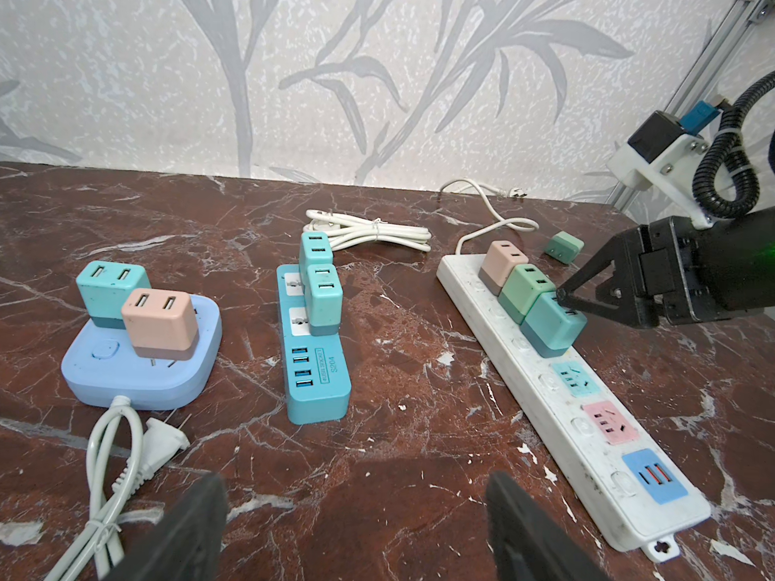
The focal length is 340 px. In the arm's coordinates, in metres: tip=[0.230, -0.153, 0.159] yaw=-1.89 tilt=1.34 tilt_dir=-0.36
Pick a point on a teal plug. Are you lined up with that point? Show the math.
Teal plug: pixel (551, 325)
Where the gripper would land if it went straight down: below the picture
Gap right in the picture ≈ 0.203 m
Gap up in the picture ≈ 0.184 m
Picture right, in the arm's axes = (cos(yaw), sin(yaw)) = (cos(-1.89), sin(-1.89)) = (-0.314, -0.949)
Picture up, in the arm's axes = (-sin(yaw), cos(yaw)) = (0.949, -0.314)
Move = gap right · picture right + gap up · picture up = 0.203 · (-0.314, -0.949) + 0.184 · (0.949, -0.314) = (0.111, -0.250) m
Goal = tip + move = (0.230, -0.153) + (0.111, -0.250) = (0.341, -0.403) m
Distance to move = √(0.111² + (-0.250)²) = 0.274 m
Lined up (within 0.02 m)? 0.274 ≥ 0.02, so no
